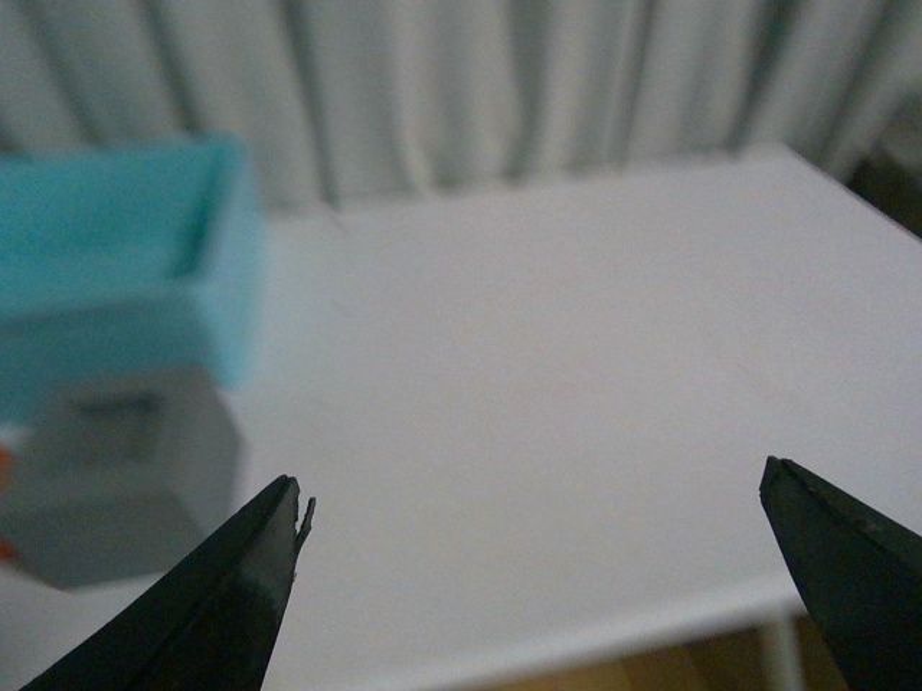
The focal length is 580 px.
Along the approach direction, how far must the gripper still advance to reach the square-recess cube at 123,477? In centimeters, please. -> About 14.6 centimeters
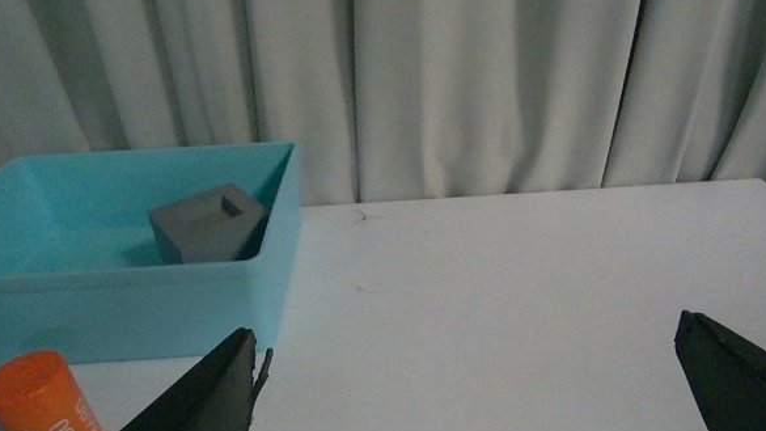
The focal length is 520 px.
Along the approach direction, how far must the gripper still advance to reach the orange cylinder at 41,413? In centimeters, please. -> About 14.0 centimeters
